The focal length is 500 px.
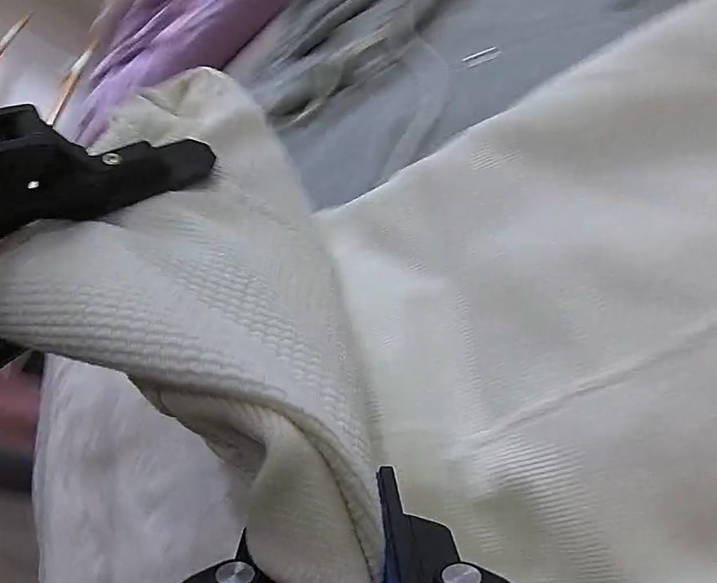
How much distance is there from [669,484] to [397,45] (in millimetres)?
422

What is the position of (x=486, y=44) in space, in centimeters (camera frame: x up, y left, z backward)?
(20.5, -10.5, -36.4)

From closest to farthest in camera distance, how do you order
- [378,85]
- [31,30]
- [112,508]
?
1. [378,85]
2. [112,508]
3. [31,30]

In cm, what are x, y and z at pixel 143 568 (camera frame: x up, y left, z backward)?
(-28.2, 22.4, -42.4)

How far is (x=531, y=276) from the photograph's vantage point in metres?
0.204

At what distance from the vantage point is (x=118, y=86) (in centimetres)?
86.3

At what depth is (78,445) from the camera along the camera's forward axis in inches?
23.50

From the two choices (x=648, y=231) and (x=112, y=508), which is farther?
(x=112, y=508)

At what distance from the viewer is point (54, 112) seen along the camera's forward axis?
6.250 feet

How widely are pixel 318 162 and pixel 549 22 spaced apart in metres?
0.237

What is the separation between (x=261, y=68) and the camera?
604 mm

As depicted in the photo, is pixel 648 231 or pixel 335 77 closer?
pixel 648 231

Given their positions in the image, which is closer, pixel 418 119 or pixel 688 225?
pixel 688 225

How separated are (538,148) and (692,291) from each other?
110mm

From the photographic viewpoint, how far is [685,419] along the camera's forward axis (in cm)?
14.3

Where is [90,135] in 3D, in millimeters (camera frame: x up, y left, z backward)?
(337, 540, -884)

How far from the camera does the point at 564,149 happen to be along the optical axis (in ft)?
0.767

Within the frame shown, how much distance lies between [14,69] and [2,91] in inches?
8.64

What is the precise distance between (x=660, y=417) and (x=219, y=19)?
2.615ft

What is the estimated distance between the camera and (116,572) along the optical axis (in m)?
0.455

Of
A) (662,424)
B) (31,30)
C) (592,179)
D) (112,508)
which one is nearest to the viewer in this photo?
(662,424)

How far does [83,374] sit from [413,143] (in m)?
0.579

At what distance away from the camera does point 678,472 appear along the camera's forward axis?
0.140 m
